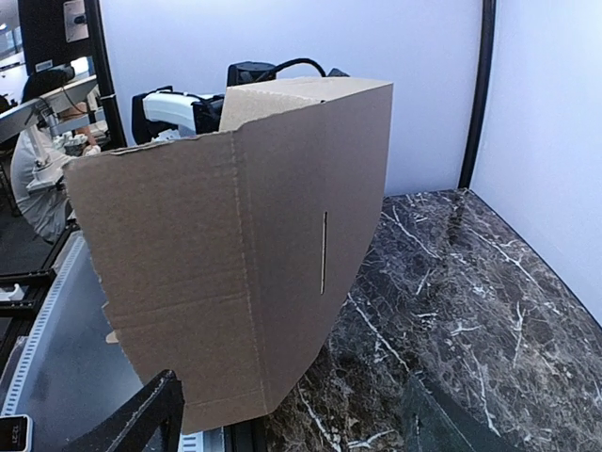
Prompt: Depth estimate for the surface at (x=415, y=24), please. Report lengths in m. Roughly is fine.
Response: 0.68 m

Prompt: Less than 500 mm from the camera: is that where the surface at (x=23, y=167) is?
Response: no

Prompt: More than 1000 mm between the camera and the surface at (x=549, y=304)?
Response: no

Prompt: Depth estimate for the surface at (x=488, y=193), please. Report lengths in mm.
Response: 865 mm

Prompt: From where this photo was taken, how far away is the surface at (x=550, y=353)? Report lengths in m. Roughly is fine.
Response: 0.43 m

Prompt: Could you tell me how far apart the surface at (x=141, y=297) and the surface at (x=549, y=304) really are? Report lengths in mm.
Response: 745 mm

